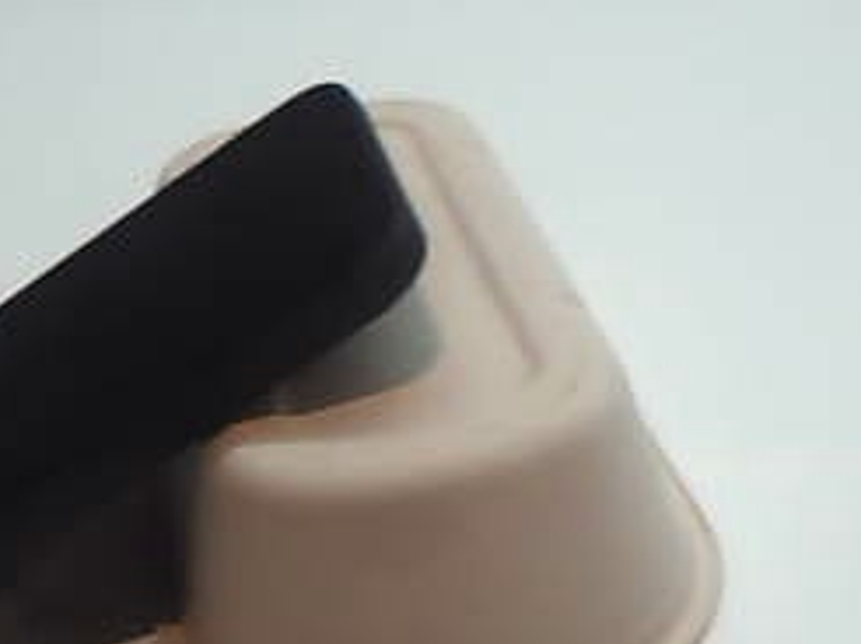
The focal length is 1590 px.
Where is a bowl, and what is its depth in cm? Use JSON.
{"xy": [463, 547], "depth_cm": 28.7}
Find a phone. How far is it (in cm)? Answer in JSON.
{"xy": [78, 411], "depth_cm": 31.1}
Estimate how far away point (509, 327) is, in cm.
31.7
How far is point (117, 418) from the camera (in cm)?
30.2
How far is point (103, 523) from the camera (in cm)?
29.9
